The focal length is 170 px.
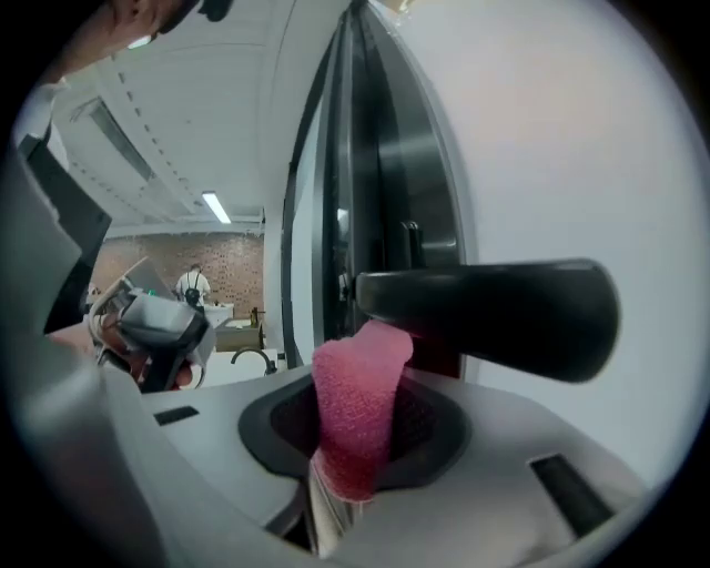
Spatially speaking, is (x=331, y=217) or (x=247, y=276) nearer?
(x=331, y=217)

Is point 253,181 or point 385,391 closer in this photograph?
point 385,391

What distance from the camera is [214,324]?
101.71 inches

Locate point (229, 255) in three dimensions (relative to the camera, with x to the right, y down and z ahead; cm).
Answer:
(-270.1, -49.8, 307.4)

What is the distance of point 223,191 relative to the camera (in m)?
2.172

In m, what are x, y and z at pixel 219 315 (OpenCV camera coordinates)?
(-2.615, 0.701, 2.660)

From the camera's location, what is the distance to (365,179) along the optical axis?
0.520 feet

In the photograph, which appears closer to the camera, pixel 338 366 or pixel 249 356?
pixel 338 366

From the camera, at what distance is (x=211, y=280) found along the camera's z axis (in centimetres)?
287.7

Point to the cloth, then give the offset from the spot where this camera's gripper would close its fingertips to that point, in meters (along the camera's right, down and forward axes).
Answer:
[358,405], offset (0.009, 0.010, -0.034)

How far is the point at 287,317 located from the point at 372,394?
172.6 cm

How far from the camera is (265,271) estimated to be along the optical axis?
7.728ft

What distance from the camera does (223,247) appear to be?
302.0cm

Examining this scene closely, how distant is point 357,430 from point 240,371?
156.8cm

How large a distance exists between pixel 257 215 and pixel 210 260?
139.6 cm

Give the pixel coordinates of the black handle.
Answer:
[488, 315]

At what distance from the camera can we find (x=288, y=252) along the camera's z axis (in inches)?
64.97

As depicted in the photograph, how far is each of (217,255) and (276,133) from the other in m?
2.887

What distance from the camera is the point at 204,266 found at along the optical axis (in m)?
2.821
